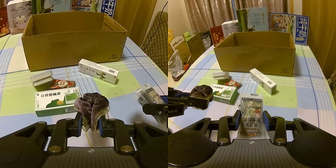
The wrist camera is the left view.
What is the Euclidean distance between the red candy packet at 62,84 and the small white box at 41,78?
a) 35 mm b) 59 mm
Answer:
b
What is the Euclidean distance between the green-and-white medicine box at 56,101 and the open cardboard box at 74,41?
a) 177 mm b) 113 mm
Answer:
a
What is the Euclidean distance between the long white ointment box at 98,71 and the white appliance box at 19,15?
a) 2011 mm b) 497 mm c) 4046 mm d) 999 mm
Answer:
b
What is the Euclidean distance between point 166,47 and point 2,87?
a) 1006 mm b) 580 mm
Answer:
a
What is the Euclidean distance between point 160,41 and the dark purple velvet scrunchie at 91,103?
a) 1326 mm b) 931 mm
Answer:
b
